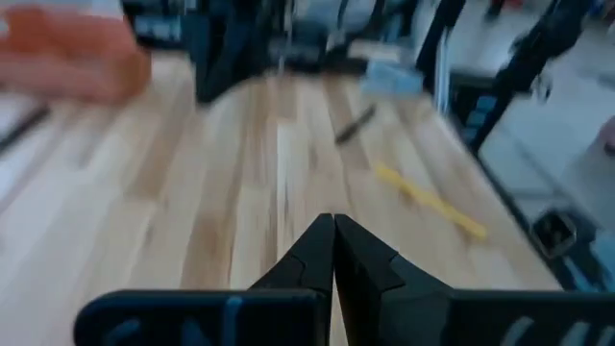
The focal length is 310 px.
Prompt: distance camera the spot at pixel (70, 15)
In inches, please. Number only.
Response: 19.2

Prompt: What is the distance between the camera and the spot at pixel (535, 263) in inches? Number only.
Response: 14.4

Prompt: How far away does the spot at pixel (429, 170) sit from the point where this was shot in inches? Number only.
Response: 18.2

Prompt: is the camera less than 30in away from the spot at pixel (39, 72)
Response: yes

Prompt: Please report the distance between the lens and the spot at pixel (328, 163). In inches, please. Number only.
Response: 17.1

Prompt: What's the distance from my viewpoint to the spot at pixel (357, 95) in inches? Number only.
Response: 23.6

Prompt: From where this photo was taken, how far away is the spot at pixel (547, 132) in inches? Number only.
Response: 100.7

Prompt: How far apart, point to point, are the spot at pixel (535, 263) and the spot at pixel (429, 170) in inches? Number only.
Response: 6.8

